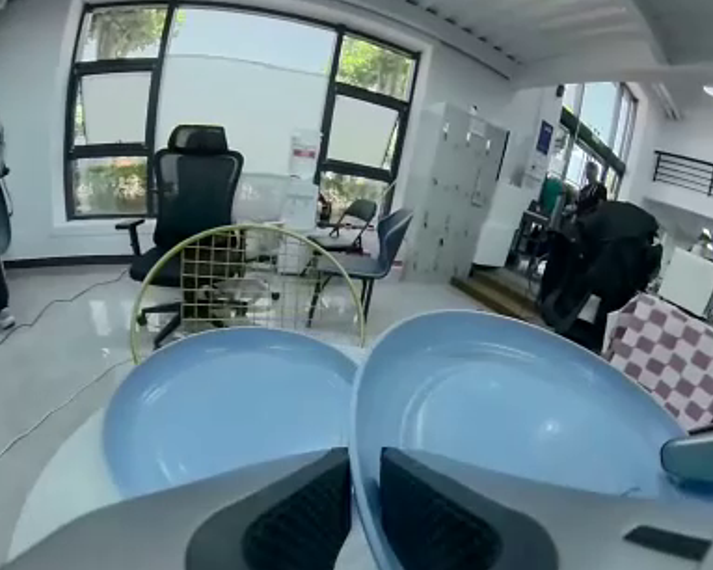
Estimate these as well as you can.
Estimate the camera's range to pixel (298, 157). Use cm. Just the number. 229
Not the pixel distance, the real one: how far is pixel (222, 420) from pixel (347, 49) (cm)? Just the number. 346
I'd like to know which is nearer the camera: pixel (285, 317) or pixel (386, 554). pixel (386, 554)
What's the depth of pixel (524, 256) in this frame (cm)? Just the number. 378
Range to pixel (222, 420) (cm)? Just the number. 24
